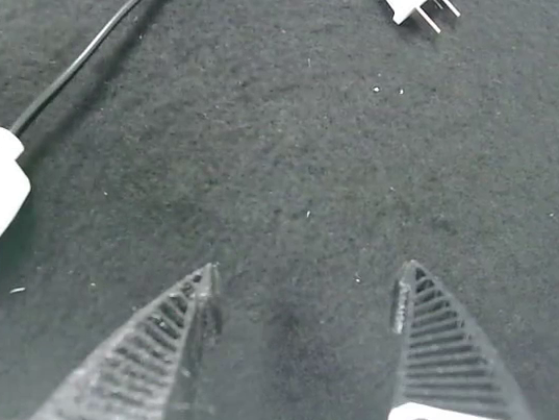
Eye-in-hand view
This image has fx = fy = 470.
From the viewpoint of this photo, the spot at 551,391 is 16.0cm away.
Taking depth into account, the spot at 471,400 and the spot at 547,169 are 12.9cm apart.
The depth of the spot at 522,289 is 17.0cm.
distance from the spot at 551,391 to the spot at 358,132 is roughly 11.1cm
From the viewpoint of this photo, the spot at 99,2 is 19.0cm away.
